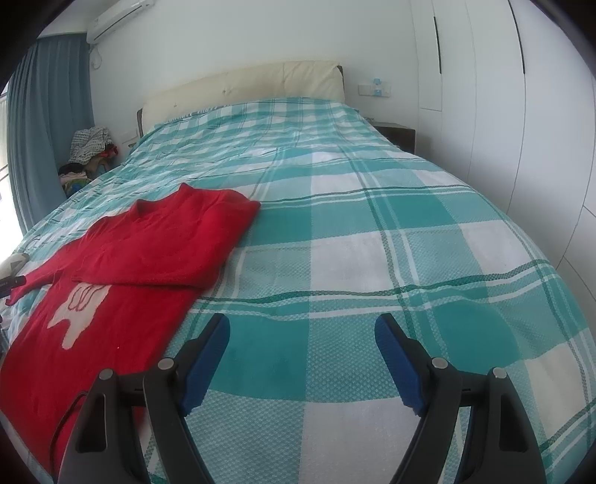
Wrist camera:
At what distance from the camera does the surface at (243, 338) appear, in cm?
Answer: In camera coordinates, the surface at (243, 338) has a depth of 16.2 cm.
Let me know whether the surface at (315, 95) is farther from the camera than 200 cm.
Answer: No.
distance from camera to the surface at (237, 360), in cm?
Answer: The surface at (237, 360) is at a depth of 14.7 cm.
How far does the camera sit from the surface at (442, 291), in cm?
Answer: The distance between the lens and the surface at (442, 291) is 17.2 cm.
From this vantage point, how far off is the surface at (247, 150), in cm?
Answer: The z-distance from the camera to the surface at (247, 150) is 70.7 cm.
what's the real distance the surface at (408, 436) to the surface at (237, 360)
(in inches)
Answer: The direct distance between the surface at (408, 436) and the surface at (237, 360) works out to 4.9 in.
